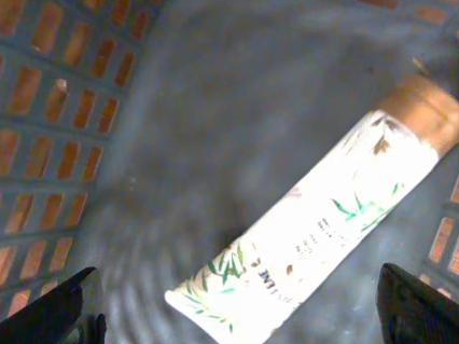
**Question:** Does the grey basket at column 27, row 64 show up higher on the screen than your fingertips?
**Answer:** Yes

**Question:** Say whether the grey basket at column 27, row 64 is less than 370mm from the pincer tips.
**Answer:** Yes

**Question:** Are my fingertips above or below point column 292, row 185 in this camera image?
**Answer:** Below

